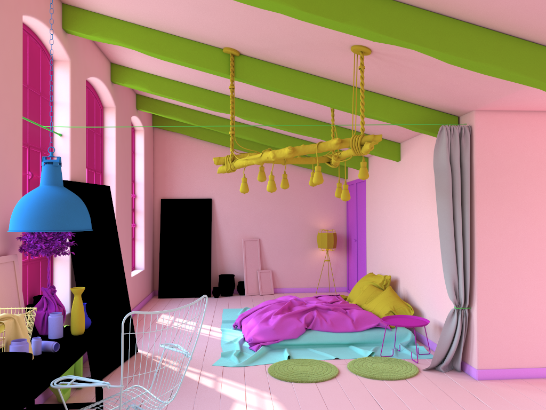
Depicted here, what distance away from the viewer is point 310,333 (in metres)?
6.47

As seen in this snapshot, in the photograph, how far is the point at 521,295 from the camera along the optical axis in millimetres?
5182

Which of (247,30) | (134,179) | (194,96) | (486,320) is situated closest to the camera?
(247,30)

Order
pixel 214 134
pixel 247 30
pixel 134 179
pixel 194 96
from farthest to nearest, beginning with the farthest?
1. pixel 214 134
2. pixel 134 179
3. pixel 194 96
4. pixel 247 30

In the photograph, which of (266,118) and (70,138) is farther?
(266,118)

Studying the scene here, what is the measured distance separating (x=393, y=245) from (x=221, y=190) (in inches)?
180

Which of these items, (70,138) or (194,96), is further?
(194,96)

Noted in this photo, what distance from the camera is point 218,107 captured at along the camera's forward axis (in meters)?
7.28

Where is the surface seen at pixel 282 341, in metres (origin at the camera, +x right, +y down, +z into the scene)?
(0.13, 1.76, 6.37)

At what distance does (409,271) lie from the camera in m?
7.14

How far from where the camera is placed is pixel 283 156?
179 inches

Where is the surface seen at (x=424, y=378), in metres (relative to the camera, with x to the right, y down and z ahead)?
(1.65, 1.84, 5.17)

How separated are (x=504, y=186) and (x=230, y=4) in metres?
3.45

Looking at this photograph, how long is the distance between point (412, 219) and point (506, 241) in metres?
1.88

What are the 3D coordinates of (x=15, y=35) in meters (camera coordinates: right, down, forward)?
(-2.22, -1.51, 4.07)

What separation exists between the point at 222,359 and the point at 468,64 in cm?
433

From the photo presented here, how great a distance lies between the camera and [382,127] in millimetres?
6864

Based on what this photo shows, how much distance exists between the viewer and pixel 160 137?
10855 mm

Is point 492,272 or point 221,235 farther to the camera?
point 221,235

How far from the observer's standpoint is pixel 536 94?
449cm

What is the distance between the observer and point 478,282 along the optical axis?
16.9 feet

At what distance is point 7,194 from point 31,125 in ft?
4.19

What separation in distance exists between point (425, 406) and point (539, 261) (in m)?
2.13
